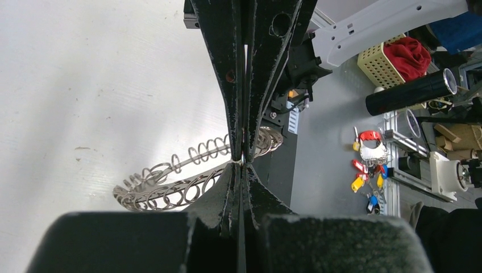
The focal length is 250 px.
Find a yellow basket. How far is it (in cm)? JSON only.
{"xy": [375, 65], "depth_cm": 76.0}
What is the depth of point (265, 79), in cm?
12.0
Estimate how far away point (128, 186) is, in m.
0.36
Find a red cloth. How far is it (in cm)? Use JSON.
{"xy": [408, 57], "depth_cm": 81.5}
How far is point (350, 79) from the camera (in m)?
0.75
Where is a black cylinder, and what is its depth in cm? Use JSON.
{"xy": [434, 86], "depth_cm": 61.9}
